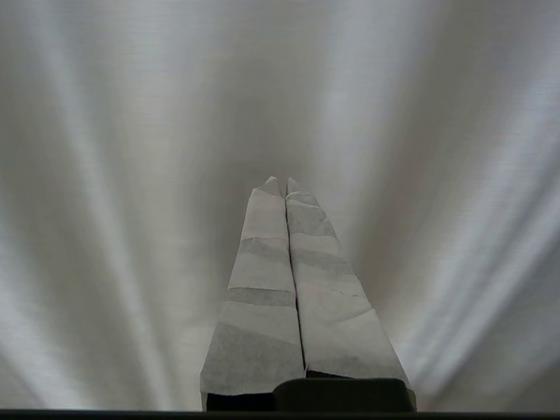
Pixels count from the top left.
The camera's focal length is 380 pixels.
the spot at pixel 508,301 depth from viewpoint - 35.1 centimetres
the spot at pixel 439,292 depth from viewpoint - 34.8 centimetres
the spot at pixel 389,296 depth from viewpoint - 34.9 centimetres
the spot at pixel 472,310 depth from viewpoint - 36.1 centimetres
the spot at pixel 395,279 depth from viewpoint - 33.6 centimetres
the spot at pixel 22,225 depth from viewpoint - 26.8 centimetres
